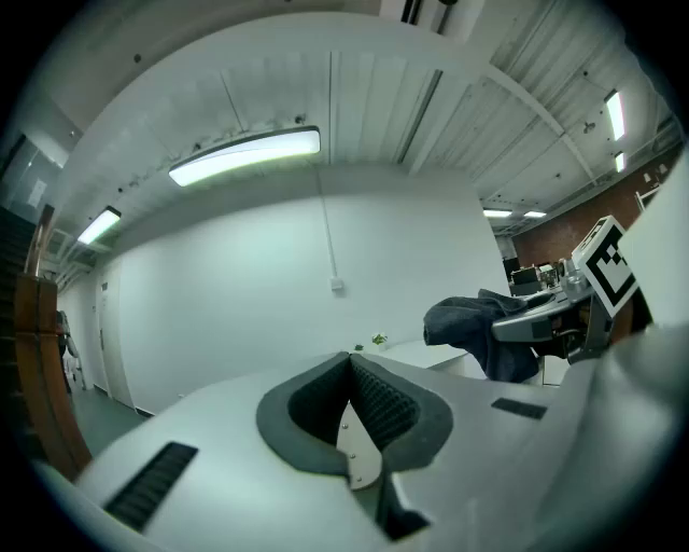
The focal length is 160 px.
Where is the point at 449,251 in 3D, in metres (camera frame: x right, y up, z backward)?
(1.009, 0.215, -1.438)

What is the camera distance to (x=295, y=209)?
1399mm

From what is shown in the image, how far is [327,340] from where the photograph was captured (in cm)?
120.7

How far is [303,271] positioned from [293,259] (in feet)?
0.44

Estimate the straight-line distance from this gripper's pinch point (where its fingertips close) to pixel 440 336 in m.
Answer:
0.14

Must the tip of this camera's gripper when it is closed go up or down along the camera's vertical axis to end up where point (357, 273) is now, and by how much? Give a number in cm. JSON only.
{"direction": "up", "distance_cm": 5.6}

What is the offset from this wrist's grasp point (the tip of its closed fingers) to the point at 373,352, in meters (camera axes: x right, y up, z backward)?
(0.195, -0.552, -1.065)

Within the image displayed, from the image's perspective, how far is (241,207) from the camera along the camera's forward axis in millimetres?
1370

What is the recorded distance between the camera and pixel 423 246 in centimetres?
142.3

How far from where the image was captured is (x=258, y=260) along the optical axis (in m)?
1.29

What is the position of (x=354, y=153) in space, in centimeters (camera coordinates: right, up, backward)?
(8.2, 123.5, -145.1)

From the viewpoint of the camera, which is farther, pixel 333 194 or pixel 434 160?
pixel 434 160

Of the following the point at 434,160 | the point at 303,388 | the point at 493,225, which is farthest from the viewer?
the point at 493,225

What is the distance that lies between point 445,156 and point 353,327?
2189 millimetres

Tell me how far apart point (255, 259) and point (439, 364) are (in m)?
1.55

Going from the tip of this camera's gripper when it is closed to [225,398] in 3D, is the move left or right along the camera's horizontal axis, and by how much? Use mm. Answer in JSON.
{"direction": "left", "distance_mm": 61}

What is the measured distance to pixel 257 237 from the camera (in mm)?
1322

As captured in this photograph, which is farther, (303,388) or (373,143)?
(373,143)

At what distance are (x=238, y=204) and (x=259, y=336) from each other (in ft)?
4.19

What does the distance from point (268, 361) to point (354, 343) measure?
70.9cm

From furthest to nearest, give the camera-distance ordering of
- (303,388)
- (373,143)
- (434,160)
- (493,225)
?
(493,225) > (434,160) > (373,143) > (303,388)

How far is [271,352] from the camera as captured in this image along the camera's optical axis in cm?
115.3

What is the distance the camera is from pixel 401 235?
142.5cm

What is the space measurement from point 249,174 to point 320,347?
1815 mm

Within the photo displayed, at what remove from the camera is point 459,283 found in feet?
4.53

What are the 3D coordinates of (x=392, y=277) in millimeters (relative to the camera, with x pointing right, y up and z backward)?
(385, -34, -1342)

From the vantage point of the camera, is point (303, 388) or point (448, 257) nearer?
point (303, 388)
